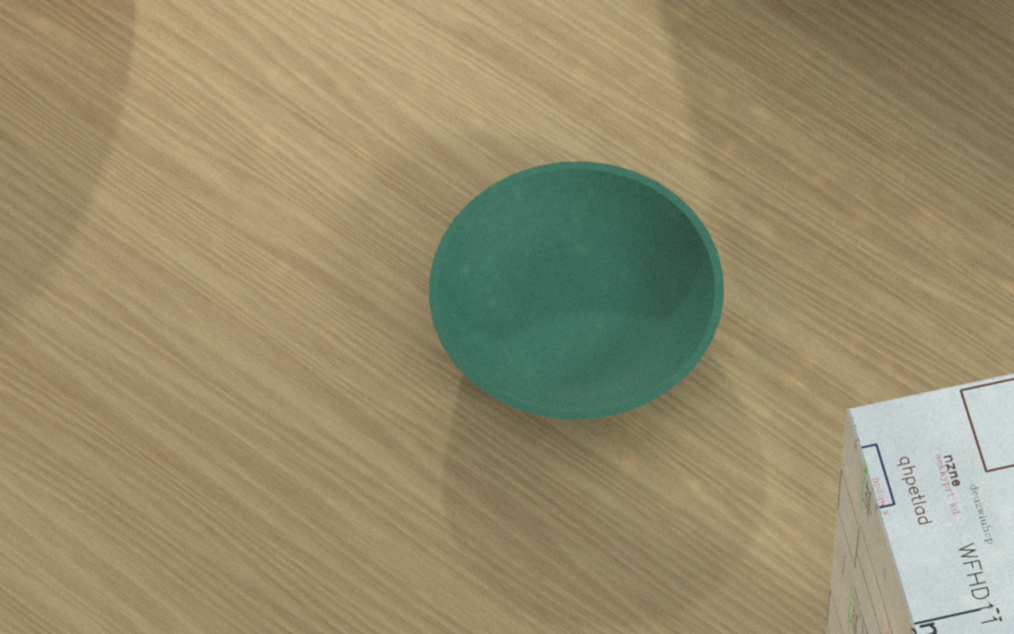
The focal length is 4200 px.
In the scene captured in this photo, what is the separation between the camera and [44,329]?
54.51 inches

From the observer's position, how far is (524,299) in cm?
138.0

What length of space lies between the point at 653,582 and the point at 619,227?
126mm

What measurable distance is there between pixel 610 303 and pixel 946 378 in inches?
4.42

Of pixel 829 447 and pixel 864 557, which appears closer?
pixel 864 557

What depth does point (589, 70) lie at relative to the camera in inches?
56.16

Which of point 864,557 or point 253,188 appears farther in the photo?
point 253,188

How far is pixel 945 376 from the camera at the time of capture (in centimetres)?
136.7

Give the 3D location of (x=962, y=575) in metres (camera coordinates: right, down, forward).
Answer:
(0.118, 0.067, 1.091)

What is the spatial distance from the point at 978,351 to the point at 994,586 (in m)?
0.288

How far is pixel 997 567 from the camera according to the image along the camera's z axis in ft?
3.583

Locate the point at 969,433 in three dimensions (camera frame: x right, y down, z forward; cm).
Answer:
(12.2, 3.1, 111.1)

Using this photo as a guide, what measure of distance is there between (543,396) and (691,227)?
7.5cm

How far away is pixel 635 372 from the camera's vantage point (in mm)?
1365

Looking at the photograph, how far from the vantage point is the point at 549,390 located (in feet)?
4.468

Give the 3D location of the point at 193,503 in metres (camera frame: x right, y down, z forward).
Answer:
(-0.101, 0.060, 1.352)

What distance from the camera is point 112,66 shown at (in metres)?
1.433

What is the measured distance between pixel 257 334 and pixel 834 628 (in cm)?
25.3

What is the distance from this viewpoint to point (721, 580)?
1334 millimetres

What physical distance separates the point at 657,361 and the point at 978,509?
0.277 meters
